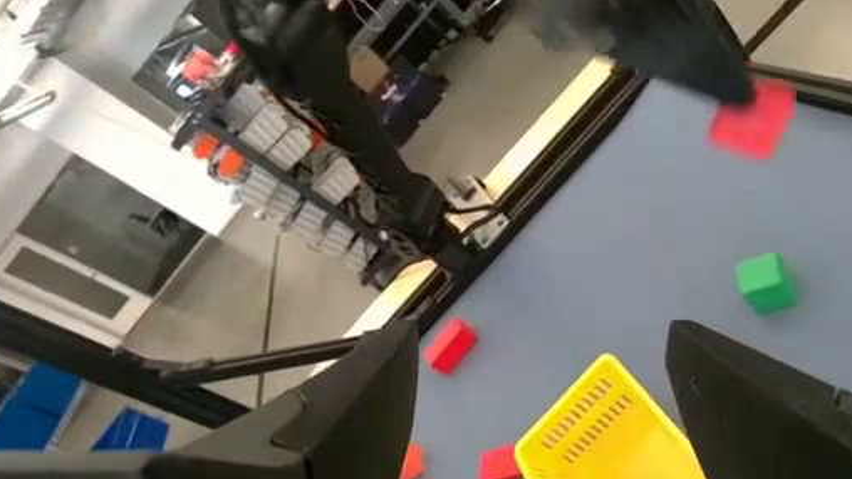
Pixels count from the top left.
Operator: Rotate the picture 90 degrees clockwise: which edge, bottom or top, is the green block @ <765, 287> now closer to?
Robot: bottom
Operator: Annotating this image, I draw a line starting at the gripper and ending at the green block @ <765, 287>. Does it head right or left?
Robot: right
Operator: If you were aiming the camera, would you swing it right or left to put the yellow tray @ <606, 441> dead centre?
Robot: right
